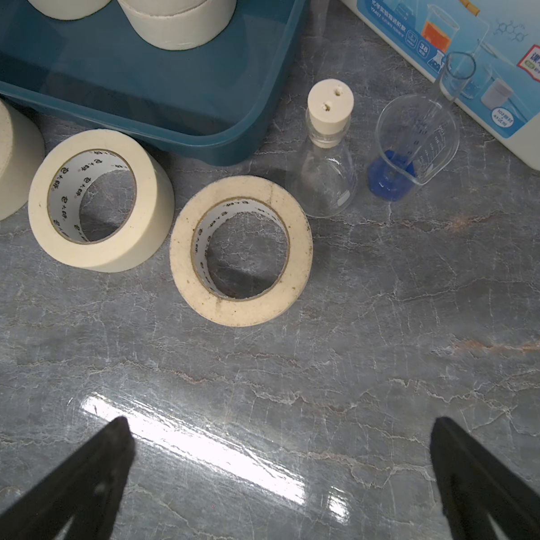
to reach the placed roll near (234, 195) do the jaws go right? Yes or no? No.
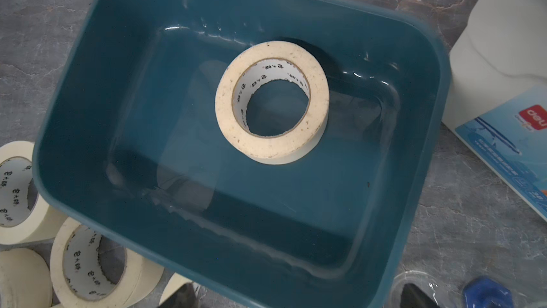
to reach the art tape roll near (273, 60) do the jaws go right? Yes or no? No.
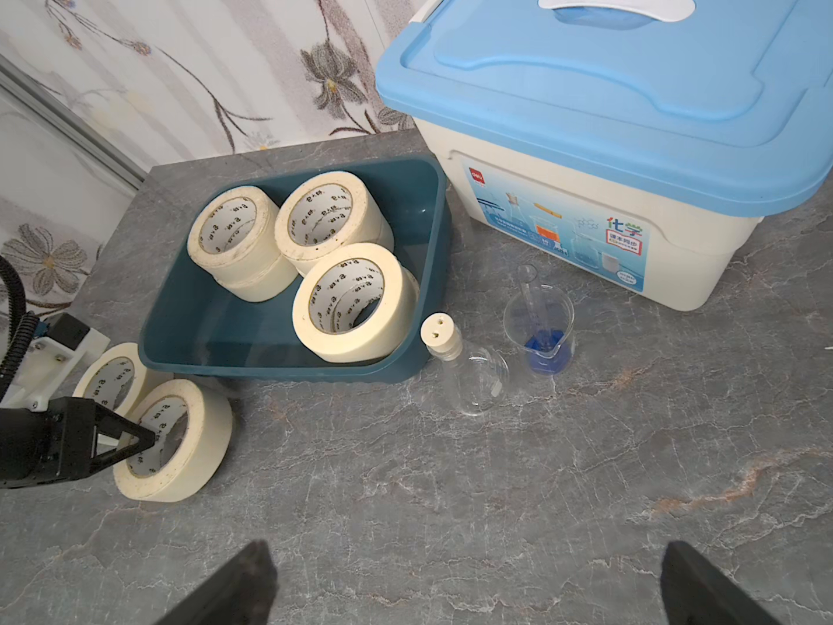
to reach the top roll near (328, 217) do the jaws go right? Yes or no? No.
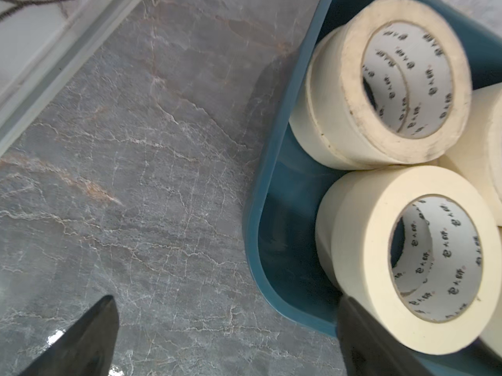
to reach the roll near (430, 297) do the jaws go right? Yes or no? Yes.
